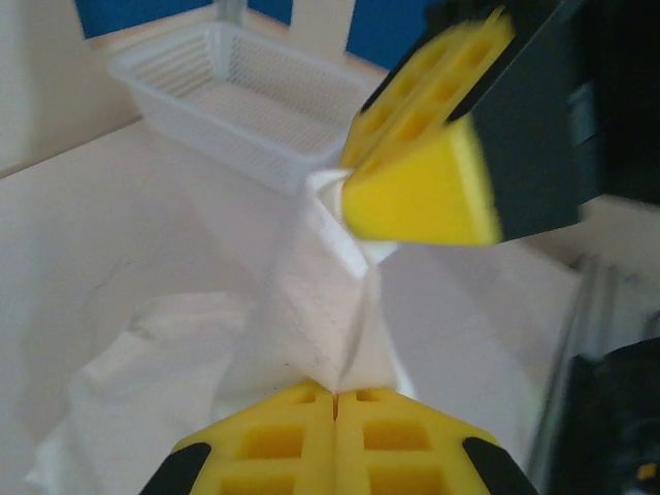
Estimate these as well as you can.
Q1. Which one is farther, camera-wise: pixel <71, 228> or pixel <618, 137>?
A1. Pixel <71, 228>

Q2. is pixel <613, 277> nearer to camera compared to pixel <227, 15>
Write 1 for yes and 0 for no.
A2. 1

Q3. Depth of pixel <405, 403> from the viewer?
A3. 0.077 meters

Q4. what is distance of pixel <407, 165> to the camera
A4. 0.096 meters

Q5. Can you measure pixel <407, 165> to pixel <205, 246>?
A5. 0.450 meters

Q6. How far is pixel <205, 246> from me, looking through this camera?
A6. 0.510 meters

